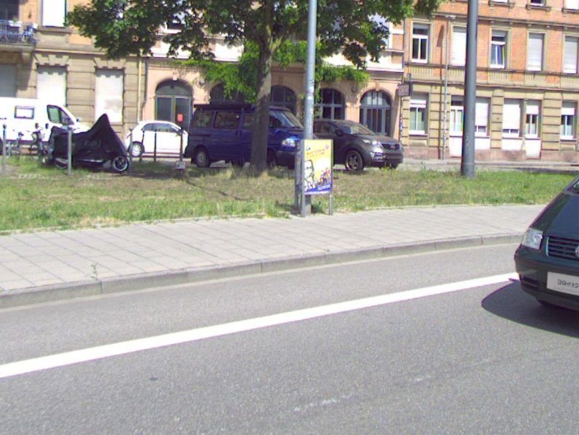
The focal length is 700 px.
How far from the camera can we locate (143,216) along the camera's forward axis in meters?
10.5

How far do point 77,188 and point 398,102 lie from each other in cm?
2430

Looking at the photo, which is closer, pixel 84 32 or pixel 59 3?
pixel 84 32

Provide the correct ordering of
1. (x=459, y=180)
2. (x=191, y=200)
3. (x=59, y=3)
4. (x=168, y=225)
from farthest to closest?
(x=59, y=3)
(x=459, y=180)
(x=191, y=200)
(x=168, y=225)

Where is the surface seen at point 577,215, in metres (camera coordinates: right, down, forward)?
(2.51, -0.02, 6.22)

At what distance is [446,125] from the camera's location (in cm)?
3598

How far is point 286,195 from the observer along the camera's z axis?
14.3m

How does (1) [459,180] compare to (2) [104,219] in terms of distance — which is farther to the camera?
(1) [459,180]

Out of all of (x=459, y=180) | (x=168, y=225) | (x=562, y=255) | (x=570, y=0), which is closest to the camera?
(x=562, y=255)

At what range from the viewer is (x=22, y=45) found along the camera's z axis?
28.5m

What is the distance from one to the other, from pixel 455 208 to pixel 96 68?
22.0m

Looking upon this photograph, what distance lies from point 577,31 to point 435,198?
28544mm

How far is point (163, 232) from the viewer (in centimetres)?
947

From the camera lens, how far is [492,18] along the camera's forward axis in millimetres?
36498

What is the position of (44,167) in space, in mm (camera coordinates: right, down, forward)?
(-5985, -1180, 16871)

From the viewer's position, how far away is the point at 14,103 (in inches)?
1031

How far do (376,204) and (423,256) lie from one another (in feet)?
13.5

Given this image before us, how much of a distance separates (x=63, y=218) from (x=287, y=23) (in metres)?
9.54

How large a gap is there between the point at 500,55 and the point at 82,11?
29.8 m

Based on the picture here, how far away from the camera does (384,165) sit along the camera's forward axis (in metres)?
22.4

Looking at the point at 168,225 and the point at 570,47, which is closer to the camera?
the point at 168,225

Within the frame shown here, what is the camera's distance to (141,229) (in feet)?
31.5

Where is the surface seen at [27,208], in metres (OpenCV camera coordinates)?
(-4.06, -0.13, 10.73)
